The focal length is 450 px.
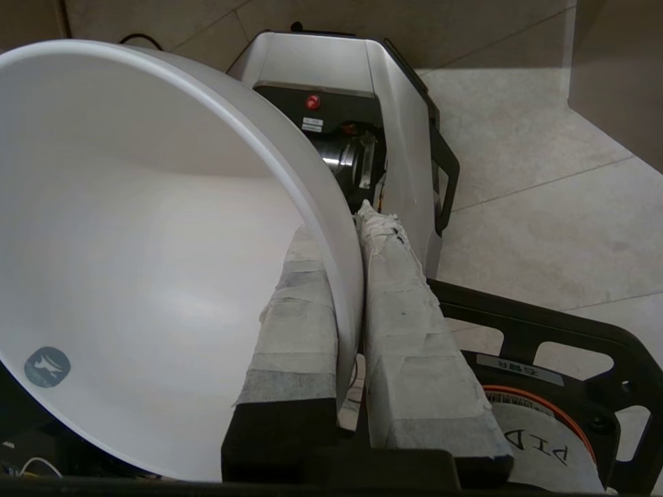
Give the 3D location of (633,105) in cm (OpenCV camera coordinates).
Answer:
(35.2, -16.7, 53.0)

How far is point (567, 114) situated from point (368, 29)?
1.549ft

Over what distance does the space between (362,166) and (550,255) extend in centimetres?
53.2

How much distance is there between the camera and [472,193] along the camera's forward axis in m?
1.09

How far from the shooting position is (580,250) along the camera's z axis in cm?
107.2

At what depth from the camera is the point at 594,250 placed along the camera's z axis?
3.487ft

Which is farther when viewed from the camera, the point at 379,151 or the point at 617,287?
the point at 617,287

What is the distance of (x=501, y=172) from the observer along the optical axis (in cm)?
105.2

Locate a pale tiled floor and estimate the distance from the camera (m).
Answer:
(590, 228), 1.046 m

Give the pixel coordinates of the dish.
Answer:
(94,228)

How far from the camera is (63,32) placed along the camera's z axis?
1.19m

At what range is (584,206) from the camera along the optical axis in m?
1.03

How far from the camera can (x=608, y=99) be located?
637 millimetres

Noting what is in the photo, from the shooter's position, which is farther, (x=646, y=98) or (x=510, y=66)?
(x=510, y=66)

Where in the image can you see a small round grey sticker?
(47, 367)

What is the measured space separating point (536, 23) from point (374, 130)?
1.306 ft

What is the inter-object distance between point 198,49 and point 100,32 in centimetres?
30.7

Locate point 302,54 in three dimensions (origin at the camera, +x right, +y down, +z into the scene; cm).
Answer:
(-5.5, -36.9, 84.0)

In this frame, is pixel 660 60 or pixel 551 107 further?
pixel 551 107

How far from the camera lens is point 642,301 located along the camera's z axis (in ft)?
3.54
